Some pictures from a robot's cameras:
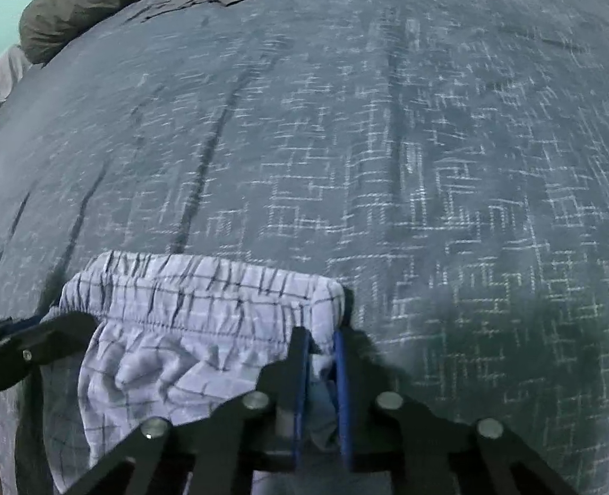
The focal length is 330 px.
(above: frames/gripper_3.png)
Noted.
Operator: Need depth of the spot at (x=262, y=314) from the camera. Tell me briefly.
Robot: About 13.0 cm from the camera.
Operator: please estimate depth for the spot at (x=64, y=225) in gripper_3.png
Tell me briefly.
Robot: The camera is 21.3 cm from the spot at (x=64, y=225) in gripper_3.png.
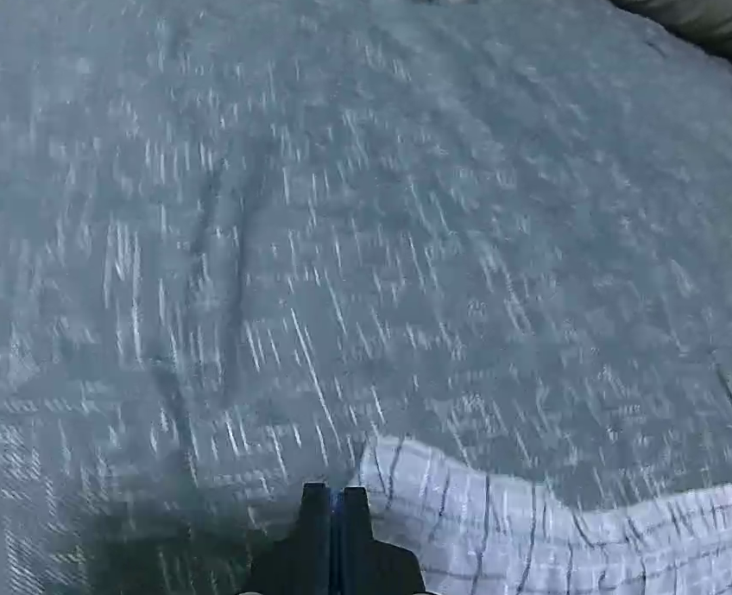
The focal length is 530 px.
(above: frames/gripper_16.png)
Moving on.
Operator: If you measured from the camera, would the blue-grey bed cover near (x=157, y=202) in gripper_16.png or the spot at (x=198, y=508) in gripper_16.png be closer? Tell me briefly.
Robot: The spot at (x=198, y=508) in gripper_16.png.
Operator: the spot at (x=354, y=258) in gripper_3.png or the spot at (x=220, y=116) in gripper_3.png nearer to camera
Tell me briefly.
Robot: The spot at (x=354, y=258) in gripper_3.png.
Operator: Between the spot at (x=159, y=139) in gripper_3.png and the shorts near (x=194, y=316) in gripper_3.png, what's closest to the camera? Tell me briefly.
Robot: The shorts near (x=194, y=316) in gripper_3.png, it seems.
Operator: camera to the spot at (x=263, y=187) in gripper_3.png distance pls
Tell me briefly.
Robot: 16.9 cm, roughly.
